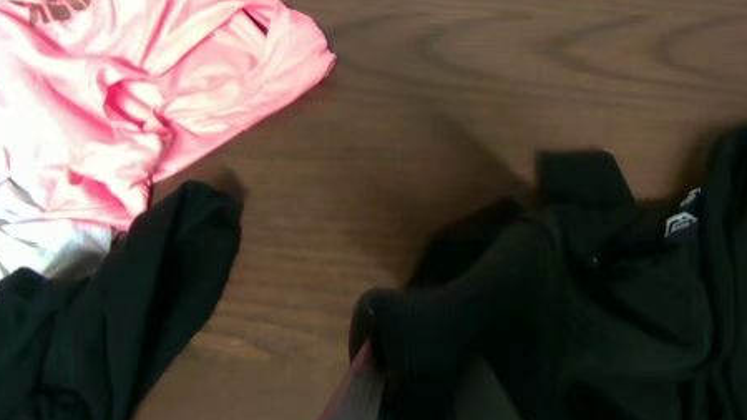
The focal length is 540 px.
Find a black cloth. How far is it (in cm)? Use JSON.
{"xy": [35, 377], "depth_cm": 28.7}
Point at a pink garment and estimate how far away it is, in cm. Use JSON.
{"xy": [68, 40], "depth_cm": 42.8}
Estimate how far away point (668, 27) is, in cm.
46.5
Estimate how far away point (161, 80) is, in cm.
42.4
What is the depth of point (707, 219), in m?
0.352
